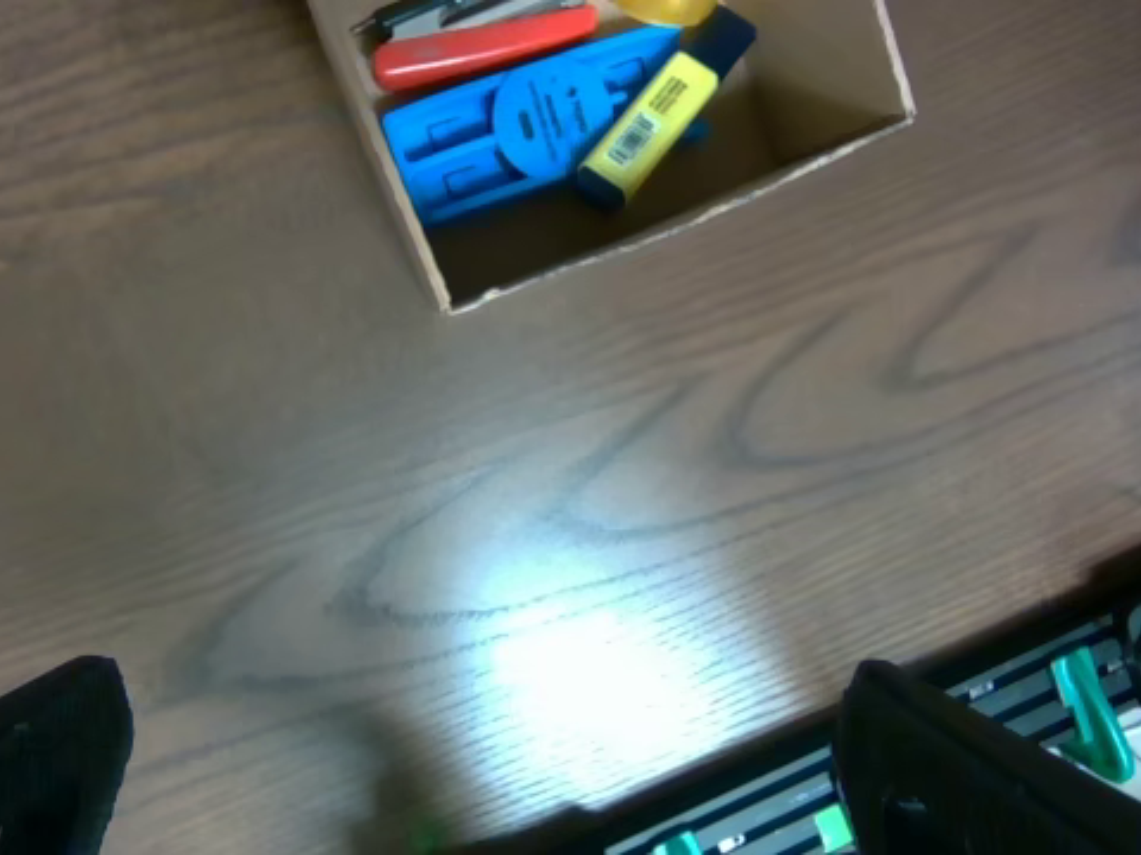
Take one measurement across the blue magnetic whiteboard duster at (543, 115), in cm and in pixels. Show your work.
Real span ≈ 5.1 cm
Endpoints: (526, 65), (565, 177)
Span in pixels = √((565 - 526)² + (177 - 65)²) = 119 px
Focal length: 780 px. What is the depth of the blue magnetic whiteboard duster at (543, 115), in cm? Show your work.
Depth = focal length · real span / span in pixels = 780 · 5.1 / 119 = 33.4 cm
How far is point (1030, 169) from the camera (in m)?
0.39
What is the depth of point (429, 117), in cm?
34.4
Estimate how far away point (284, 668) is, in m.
0.39
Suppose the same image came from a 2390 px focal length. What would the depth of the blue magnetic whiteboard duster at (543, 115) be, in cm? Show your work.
Depth = focal length · real span / span in pixels = 2390 · 5.1 / 119 = 102.4 cm
